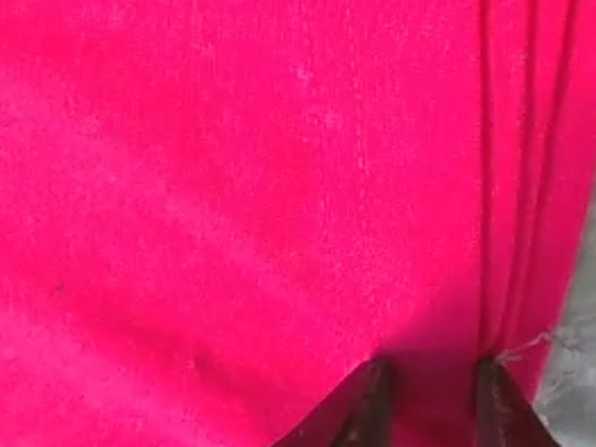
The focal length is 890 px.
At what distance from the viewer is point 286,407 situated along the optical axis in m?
0.157

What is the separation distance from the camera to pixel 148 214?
0.145m

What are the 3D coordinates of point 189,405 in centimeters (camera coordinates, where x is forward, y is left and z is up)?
(15.9, 1.8, -3.2)

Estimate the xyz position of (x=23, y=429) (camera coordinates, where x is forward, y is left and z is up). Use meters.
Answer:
(0.176, 0.050, -0.039)

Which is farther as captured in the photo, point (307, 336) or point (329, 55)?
point (307, 336)

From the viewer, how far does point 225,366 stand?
0.511ft

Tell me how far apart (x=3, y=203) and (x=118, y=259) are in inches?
0.77

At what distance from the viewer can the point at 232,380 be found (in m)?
0.157

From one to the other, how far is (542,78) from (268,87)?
3.8 centimetres

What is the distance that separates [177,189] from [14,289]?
36 mm

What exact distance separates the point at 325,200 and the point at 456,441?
4.9 centimetres

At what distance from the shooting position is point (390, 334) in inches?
5.65

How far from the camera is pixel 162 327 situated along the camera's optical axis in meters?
0.155

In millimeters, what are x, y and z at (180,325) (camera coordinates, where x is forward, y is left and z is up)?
(154, 19, -17)

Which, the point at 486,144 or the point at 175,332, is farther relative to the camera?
the point at 175,332

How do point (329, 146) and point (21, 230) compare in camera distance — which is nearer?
point (329, 146)

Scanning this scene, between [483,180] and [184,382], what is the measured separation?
0.211 ft

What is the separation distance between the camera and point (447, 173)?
12.8cm

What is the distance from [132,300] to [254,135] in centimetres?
3.9

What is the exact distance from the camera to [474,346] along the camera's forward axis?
0.141 meters

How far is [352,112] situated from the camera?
128 mm
